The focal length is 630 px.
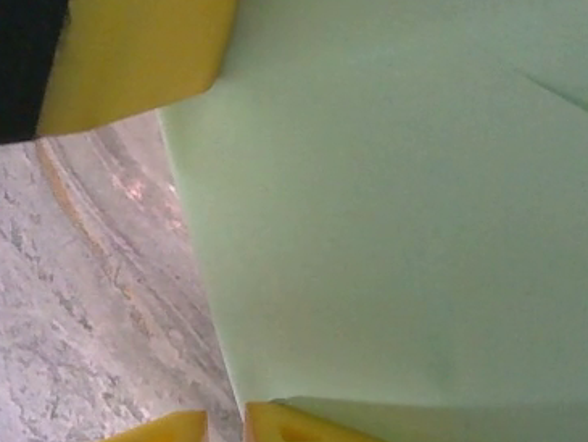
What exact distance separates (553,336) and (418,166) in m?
0.027

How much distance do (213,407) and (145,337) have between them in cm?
1.5

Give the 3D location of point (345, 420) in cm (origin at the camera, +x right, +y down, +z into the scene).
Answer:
(0.7, 2.9, 9.4)

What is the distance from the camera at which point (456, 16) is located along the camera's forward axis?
0.076 metres

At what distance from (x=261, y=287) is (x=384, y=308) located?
0.018m

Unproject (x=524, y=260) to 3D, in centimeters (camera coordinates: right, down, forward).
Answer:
(2.8, 0.5, 8.1)

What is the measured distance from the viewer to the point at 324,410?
95 mm

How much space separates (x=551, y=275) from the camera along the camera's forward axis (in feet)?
0.263

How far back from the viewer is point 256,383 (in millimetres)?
96

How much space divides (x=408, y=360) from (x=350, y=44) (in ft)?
0.141

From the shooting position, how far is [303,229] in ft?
0.292

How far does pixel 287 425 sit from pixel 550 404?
3.3 cm

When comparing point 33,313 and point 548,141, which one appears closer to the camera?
point 548,141

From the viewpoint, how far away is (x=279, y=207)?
0.089m

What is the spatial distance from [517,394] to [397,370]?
0.015m

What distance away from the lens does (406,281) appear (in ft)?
0.283

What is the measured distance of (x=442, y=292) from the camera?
85 millimetres

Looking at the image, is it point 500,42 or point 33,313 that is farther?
point 33,313

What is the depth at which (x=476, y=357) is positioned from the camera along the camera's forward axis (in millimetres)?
85

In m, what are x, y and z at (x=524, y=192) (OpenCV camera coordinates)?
(0.028, -0.003, 0.079)

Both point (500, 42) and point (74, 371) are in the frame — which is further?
point (74, 371)
